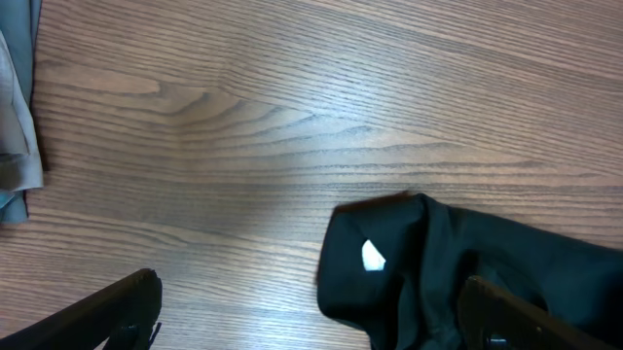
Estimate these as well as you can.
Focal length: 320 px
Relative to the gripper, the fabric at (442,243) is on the right.
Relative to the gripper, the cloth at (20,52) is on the left.
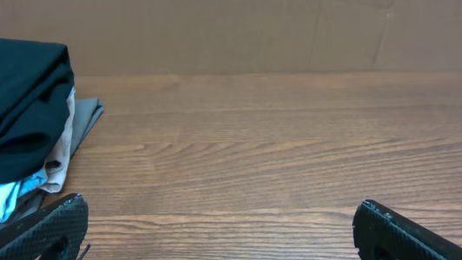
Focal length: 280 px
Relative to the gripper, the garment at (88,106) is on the left.
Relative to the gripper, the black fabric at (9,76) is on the left.
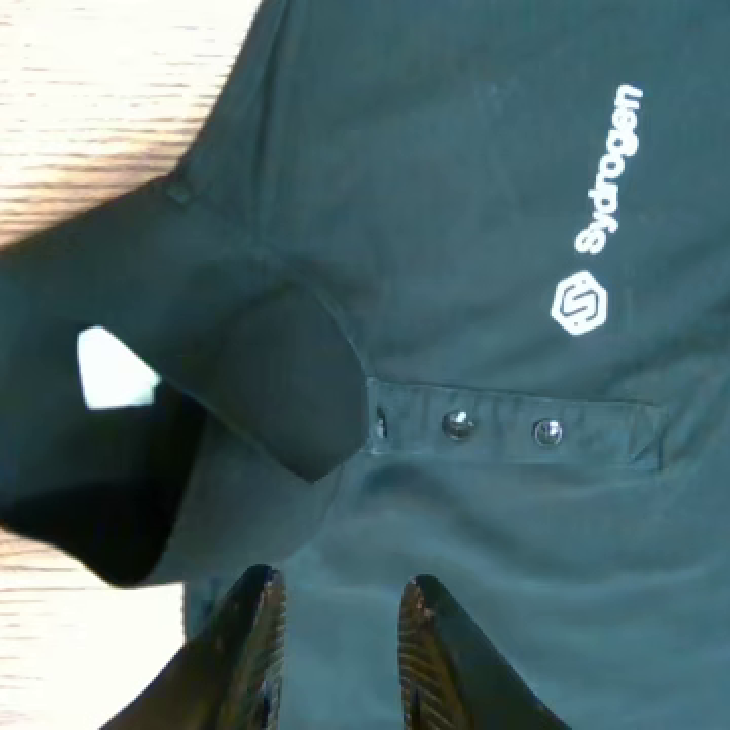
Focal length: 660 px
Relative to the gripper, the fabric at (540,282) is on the right.
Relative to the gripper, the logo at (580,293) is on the right.
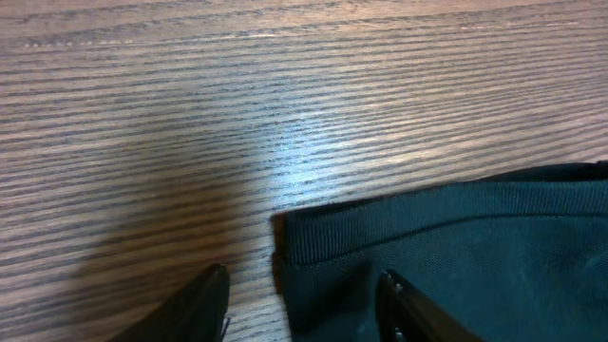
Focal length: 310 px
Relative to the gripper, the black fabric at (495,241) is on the right.
